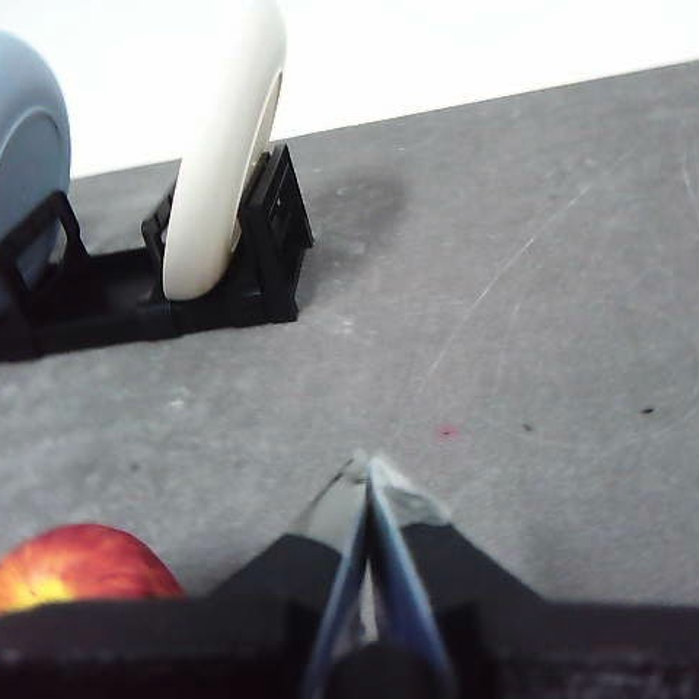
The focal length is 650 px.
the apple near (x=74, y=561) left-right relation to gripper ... left
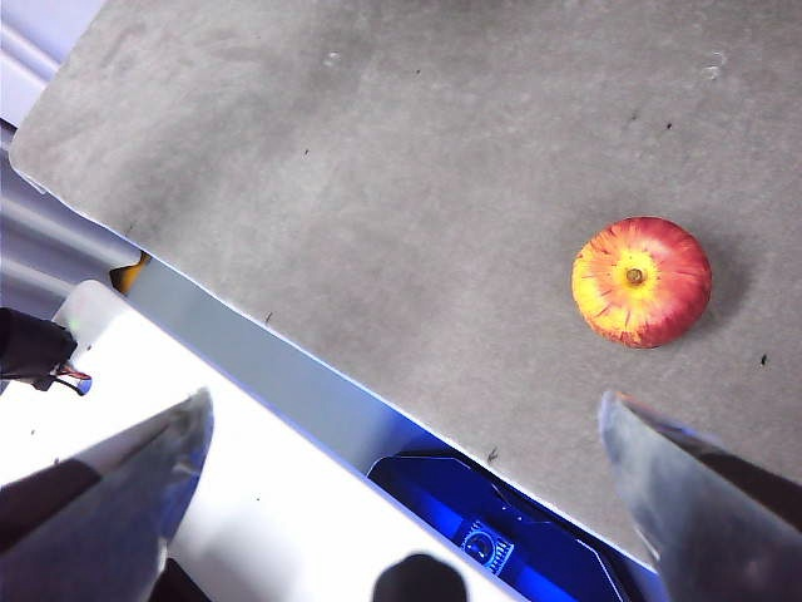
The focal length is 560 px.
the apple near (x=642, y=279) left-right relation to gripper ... right
